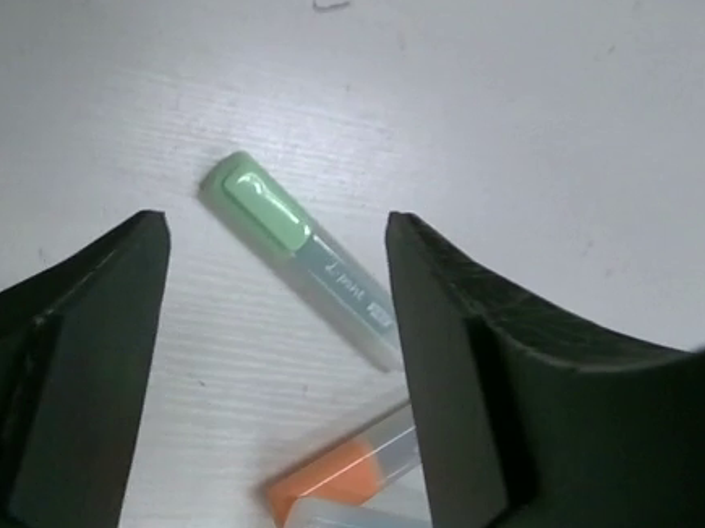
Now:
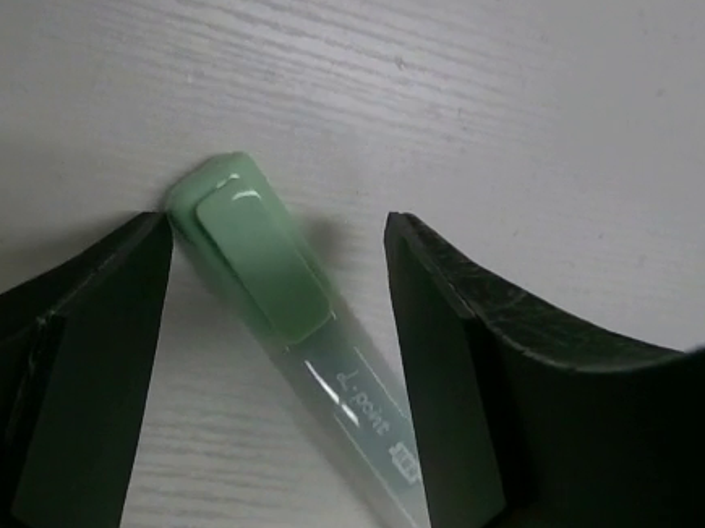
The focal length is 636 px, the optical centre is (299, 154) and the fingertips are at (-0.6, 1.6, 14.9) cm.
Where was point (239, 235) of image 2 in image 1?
[251, 196]
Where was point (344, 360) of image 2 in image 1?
[329, 258]
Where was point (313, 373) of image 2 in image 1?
[308, 271]
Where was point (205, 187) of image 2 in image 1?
[227, 170]
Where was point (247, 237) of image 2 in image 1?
[257, 197]
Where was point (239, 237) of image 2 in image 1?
[252, 196]
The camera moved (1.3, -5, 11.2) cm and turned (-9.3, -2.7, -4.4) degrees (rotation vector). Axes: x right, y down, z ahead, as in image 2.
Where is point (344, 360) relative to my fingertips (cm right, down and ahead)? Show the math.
Match in image 1: (329, 258)
Lens distortion: small
With the camera's turn undone = (329, 258) rotated by (9.3, 2.7, 4.4) degrees = (355, 157)
Disparity in y = 157 - 360 = -203 px
Pixels from centre = 157 - 154 = 3 px
Depth = (focal length * move down - pixels from centre * move ahead) / disparity = (636 * (-5) - 3 * 11.2) / (-203) = (-3180 - 33.6) / (-203) = -3213.6 / (-203) = 15.8 cm
Right of the camera = (x - centre x) * depth / focal length = (344 - 299) * 15.8 / 636 = 1.1 cm
Down from the camera = (y - centre y) * depth / focal length = (360 - 154) * 15.8 / 636 = 5.1 cm
Offset = (right, down, depth) - fingertips = (1.1, 5.1, 15.8) - (-0.6, 1.6, 14.9) = (1.7, 3.5, 0.9) cm
Is that point where the fingertips would close? no
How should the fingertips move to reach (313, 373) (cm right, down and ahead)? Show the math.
Match in image 1: (308, 271)
Lens distortion: small
With the camera's turn undone = (308, 271) rotated by (9.3, 2.7, 4.4) degrees = (333, 168)
Disparity in y = 168 - 373 = -205 px
Pixels from centre = 168 - 154 = 14 px
Depth = (focal length * move down - pixels from centre * move ahead) / disparity = (636 * (-5) - 14 * 11.2) / (-205) = (-3180 - 156.8) / (-205) = -3336.8 / (-205) = 16.3 cm
Right of the camera = (x - centre x) * depth / focal length = (313 - 299) * 16.3 / 636 = 0.4 cm
Down from the camera = (y - centre y) * depth / focal length = (373 - 154) * 16.3 / 636 = 5.6 cm
Offset = (right, down, depth) - fingertips = (0.4, 5.6, 16.3) - (-0.6, 1.6, 14.9) = (1.0, 4.0, 1.4) cm
Is that point where the fingertips would close? no
